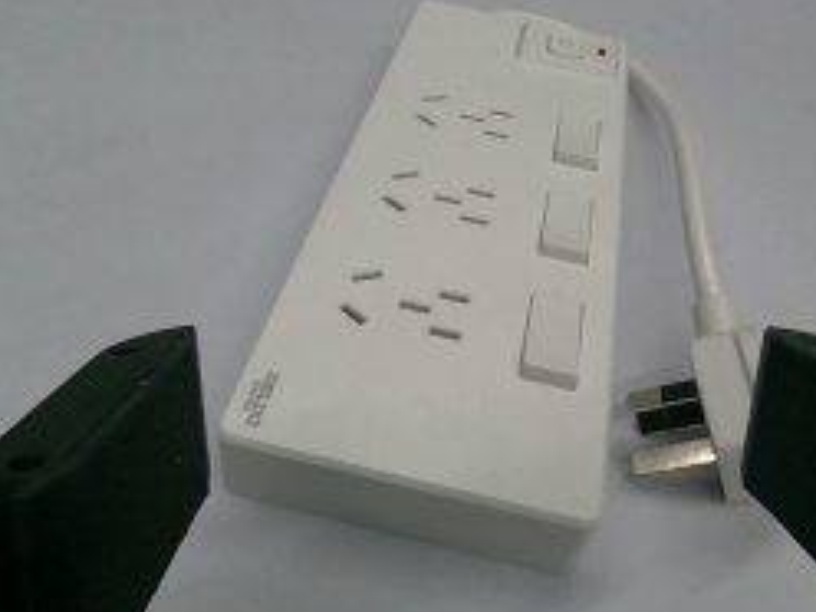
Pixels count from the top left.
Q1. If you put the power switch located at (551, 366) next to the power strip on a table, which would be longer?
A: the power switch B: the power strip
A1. B

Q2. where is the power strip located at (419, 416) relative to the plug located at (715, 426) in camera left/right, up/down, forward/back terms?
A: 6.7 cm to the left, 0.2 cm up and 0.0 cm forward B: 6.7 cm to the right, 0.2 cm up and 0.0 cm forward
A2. A

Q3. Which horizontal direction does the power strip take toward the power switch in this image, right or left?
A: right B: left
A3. A

